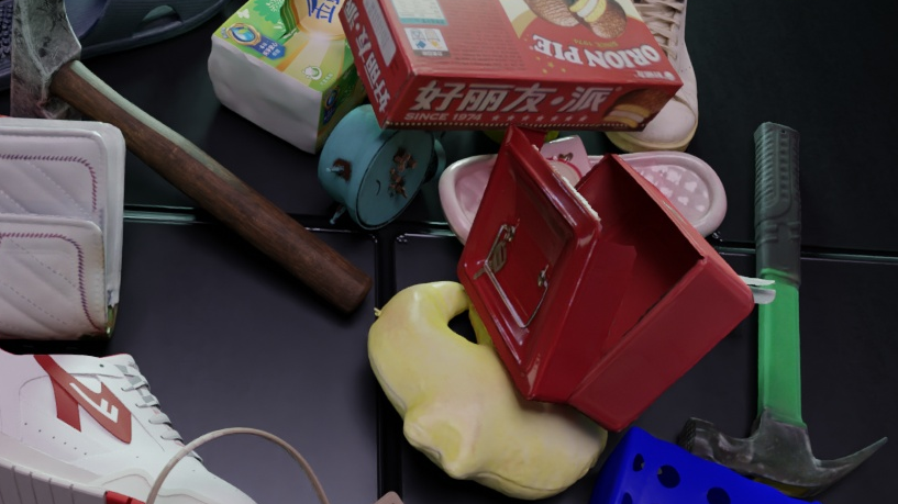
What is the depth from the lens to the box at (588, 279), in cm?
63.7
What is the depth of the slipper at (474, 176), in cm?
75.3
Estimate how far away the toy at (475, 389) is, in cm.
64.0
